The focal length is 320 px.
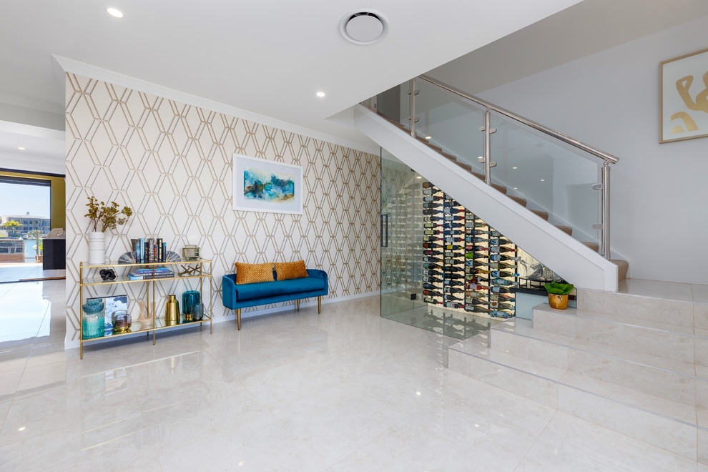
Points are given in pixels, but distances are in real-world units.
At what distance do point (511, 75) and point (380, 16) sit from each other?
3.28m

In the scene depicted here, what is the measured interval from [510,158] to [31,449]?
13.6ft

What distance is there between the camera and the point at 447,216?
3.86 metres

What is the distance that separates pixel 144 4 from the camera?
238 cm

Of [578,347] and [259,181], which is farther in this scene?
[259,181]

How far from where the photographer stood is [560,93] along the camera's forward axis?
4.48m

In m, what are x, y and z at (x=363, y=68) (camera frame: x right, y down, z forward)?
(0.10, -1.70, 3.26)

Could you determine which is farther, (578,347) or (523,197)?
(523,197)

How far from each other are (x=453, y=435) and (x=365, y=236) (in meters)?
4.50

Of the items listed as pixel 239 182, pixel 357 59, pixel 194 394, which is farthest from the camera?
pixel 239 182

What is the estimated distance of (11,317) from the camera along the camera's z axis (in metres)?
4.28

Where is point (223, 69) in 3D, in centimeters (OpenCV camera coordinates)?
(-135, -172, 332)

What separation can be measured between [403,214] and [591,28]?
3069mm

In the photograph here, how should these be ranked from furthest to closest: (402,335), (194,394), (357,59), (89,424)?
(402,335)
(357,59)
(194,394)
(89,424)

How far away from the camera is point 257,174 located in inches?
182

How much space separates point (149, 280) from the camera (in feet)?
11.2

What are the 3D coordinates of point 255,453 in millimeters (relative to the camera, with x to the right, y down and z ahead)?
(-509, 1124, 1665)

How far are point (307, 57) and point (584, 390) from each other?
3.44 meters

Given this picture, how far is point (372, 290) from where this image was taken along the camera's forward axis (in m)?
6.25

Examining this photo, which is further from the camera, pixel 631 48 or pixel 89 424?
pixel 631 48

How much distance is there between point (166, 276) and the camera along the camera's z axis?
352 cm

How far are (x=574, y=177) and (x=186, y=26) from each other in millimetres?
3682

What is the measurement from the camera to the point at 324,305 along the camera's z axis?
5312 millimetres
